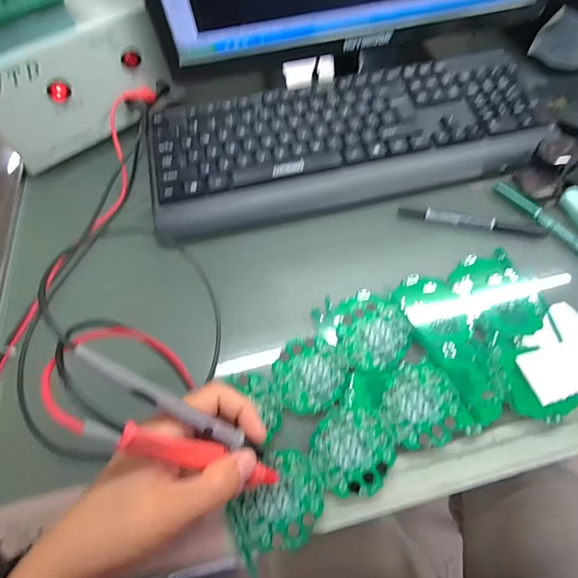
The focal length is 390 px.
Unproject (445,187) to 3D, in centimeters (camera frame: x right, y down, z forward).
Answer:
(16.3, -10.6, 38.5)

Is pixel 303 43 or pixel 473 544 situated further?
pixel 473 544

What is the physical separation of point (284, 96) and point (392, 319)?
27.9cm

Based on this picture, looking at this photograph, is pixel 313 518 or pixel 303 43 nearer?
pixel 313 518

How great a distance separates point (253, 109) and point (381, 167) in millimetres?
156

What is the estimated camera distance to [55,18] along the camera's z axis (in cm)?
35.7

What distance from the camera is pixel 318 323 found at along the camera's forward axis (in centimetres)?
33.9

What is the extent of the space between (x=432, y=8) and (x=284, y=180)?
25.8 centimetres

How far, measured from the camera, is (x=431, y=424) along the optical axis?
292 mm

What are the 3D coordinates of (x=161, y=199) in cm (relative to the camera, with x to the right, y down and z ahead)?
(-12.3, -9.0, 38.3)

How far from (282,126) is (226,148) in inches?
2.59

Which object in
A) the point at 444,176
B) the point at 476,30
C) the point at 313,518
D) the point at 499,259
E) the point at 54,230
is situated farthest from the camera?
the point at 476,30

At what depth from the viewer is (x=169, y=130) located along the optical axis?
16.15 inches

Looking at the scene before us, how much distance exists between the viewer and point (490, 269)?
34.6 centimetres

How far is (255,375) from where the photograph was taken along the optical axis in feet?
1.03

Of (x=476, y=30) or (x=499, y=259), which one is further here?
(x=476, y=30)

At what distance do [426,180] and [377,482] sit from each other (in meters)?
0.28

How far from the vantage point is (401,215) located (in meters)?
0.38

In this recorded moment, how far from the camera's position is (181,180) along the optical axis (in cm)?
38.7

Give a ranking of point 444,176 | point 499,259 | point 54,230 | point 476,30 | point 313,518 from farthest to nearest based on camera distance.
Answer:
point 476,30 → point 54,230 → point 444,176 → point 499,259 → point 313,518

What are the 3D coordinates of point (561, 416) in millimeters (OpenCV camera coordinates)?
(202, 92, 289)

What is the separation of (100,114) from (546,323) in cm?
49.9

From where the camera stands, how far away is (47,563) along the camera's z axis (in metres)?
0.22
